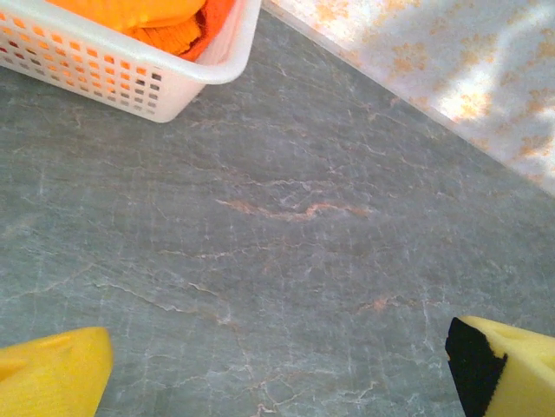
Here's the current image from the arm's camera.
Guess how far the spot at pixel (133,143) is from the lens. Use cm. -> about 29.2 centimeters
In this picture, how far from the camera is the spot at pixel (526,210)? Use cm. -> about 54.9 centimeters
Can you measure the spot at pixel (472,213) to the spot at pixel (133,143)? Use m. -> about 0.443 meters
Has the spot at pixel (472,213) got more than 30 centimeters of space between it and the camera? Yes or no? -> yes
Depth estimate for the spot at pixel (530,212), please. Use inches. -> about 21.7 inches
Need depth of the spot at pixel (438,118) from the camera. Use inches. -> about 21.8 inches
